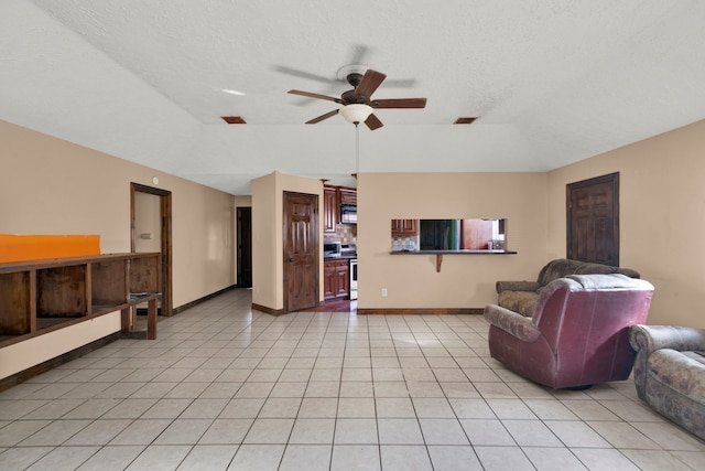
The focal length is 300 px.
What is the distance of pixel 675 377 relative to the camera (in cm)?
190

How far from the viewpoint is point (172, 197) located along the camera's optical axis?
4.78 metres

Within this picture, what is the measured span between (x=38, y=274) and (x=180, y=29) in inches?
85.6

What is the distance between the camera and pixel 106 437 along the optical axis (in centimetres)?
191

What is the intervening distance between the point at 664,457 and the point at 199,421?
2812mm

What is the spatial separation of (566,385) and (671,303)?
1.51 m

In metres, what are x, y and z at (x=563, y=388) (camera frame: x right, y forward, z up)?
(1.72, 2.47, -1.25)

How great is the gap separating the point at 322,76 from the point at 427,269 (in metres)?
3.27

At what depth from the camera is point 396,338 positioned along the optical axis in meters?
3.72

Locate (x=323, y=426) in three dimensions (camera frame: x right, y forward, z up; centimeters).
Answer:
(-19, 200, -125)

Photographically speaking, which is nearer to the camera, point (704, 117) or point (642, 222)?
point (704, 117)

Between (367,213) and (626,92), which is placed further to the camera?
(367,213)

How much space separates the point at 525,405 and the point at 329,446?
1.47m

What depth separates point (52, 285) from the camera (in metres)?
2.44

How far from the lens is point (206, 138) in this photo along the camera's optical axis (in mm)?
4062

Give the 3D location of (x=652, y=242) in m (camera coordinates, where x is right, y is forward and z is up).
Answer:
(3.00, 3.03, -0.07)

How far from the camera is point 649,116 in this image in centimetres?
277

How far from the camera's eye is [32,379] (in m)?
2.67

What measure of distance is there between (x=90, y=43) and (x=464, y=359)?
13.4 ft

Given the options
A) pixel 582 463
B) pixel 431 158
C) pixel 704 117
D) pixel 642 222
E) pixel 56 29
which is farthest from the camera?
pixel 431 158

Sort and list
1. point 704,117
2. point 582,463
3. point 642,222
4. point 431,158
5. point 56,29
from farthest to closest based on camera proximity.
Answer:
point 431,158, point 642,222, point 704,117, point 56,29, point 582,463

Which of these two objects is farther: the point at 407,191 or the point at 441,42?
the point at 407,191

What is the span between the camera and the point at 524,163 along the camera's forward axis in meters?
4.52
